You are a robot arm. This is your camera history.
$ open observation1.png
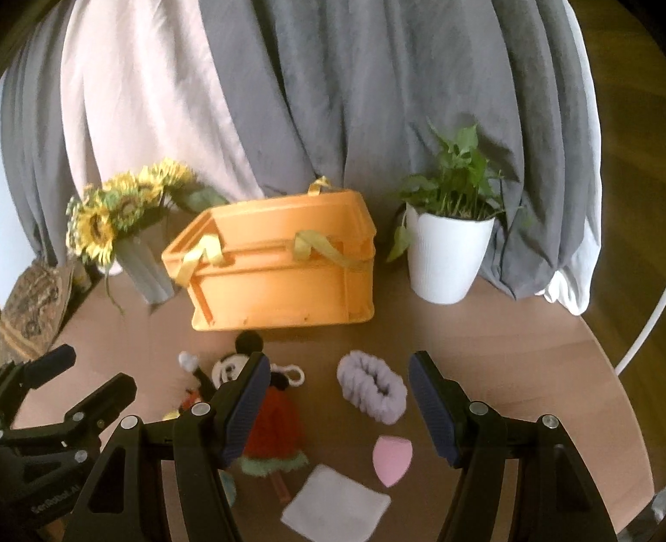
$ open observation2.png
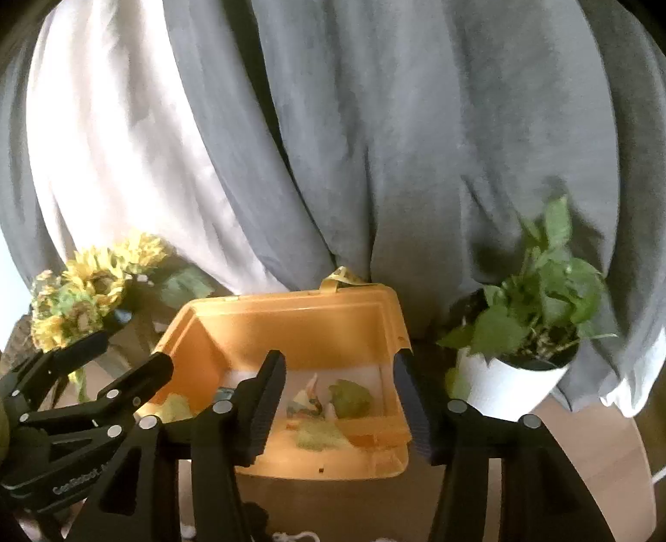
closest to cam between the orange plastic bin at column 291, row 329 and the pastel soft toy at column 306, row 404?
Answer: the pastel soft toy
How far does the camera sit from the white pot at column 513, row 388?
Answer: 18.3 cm
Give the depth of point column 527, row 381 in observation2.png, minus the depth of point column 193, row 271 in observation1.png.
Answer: -13.8 cm
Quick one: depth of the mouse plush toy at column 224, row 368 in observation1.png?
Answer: 26.3 cm
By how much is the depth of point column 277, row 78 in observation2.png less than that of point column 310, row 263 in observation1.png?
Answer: 9.7 cm
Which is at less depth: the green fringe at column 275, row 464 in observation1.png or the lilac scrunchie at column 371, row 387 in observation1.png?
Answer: the green fringe
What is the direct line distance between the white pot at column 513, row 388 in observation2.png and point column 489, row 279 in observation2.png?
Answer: 22.7 cm
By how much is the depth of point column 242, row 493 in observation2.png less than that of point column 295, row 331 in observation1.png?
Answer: 15.7 cm
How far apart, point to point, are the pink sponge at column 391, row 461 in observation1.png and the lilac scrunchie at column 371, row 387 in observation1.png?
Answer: 7.6 cm
